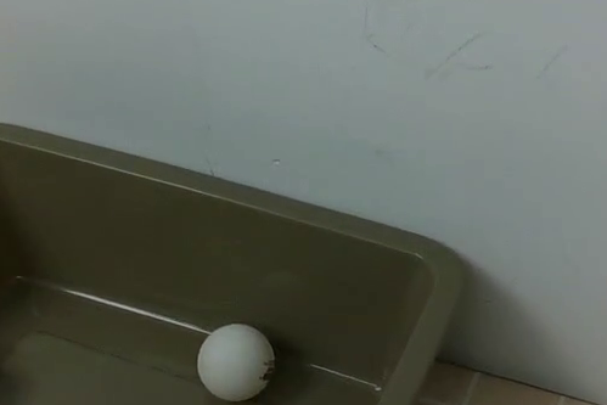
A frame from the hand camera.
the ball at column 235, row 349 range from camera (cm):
56.9
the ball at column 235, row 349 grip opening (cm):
4.0
